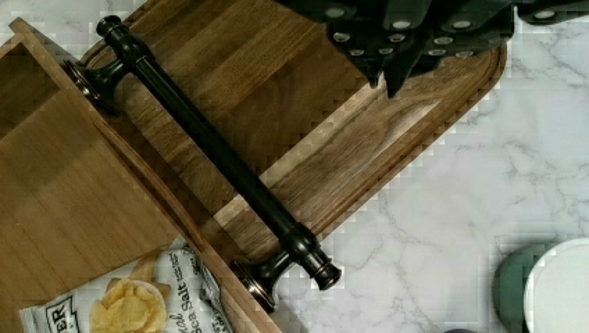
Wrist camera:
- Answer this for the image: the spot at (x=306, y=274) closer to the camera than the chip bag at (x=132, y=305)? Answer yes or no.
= no
